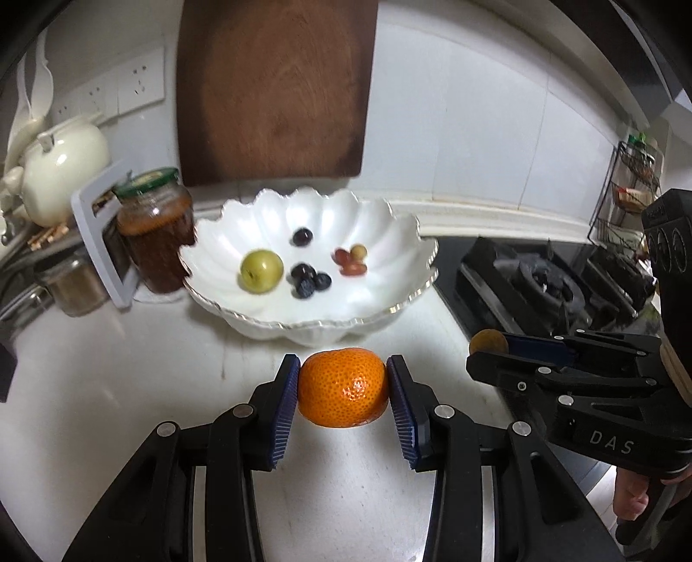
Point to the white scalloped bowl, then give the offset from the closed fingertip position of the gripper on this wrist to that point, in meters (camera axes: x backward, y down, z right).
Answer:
[389, 225], offset (-0.229, -0.130, 0.065)

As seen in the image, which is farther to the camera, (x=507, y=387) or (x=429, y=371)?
(x=429, y=371)

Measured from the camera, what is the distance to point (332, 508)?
0.471 ft

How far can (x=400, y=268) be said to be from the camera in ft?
1.051

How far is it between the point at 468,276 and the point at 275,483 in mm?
337

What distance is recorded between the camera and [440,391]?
0.223 m

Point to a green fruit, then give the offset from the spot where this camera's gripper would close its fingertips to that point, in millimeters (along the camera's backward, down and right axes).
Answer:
(261, 272), offset (-139, -57, -85)

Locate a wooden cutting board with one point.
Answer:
(277,87)

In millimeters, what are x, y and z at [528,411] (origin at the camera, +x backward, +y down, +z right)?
(-196, 116, 183)

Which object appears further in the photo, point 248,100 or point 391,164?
point 391,164

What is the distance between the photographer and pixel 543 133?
38.0cm

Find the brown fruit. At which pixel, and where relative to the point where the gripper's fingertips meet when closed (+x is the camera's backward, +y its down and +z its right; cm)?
(487,341), offset (-0.7, -0.7, 8.4)

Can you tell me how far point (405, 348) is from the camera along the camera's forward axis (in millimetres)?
260

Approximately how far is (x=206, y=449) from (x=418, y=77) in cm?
47.9

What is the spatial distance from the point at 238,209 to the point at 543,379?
378mm

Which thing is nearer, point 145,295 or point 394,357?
point 394,357

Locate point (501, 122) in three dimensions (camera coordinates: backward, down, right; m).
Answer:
(-0.362, -0.327, 0.304)

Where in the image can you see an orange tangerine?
[343,387]

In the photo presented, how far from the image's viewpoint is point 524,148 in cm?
40.5

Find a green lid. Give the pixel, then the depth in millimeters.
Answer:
(148, 182), 209 millimeters

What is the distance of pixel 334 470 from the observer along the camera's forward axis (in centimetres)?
16.7

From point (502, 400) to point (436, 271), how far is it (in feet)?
0.481

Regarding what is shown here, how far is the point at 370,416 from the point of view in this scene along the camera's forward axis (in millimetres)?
108
